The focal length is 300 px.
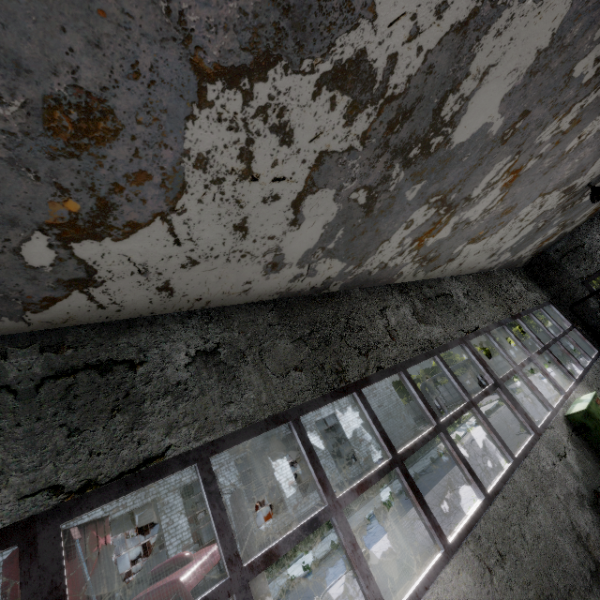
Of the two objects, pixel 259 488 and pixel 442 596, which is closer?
pixel 442 596

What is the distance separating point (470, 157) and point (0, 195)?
5.36m

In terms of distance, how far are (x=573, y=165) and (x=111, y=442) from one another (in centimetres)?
964

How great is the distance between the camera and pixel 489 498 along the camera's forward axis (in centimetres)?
477

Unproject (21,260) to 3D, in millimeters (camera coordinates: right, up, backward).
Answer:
(-2397, 342, -2578)

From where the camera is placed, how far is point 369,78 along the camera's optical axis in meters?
2.68

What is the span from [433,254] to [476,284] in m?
3.87

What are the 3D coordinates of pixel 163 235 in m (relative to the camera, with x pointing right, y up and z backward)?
(-1.39, 0.65, -3.06)

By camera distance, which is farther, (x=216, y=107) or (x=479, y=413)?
(x=479, y=413)

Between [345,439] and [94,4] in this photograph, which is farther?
[345,439]

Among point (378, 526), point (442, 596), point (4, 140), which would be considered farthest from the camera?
point (378, 526)

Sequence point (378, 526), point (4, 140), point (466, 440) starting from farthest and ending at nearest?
point (466, 440)
point (378, 526)
point (4, 140)

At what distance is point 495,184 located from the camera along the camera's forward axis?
555 centimetres

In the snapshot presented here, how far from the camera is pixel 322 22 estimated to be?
2.17 metres

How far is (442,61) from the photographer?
9.46ft

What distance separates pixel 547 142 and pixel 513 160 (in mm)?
664

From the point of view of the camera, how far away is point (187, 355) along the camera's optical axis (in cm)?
392

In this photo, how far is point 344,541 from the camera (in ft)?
11.4

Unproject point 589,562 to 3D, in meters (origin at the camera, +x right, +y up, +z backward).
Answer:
(4.65, -4.22, -4.83)

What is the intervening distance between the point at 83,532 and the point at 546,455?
11917 mm

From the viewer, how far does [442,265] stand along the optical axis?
8102 millimetres

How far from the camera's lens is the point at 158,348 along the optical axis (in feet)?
12.5

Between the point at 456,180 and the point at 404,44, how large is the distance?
275cm
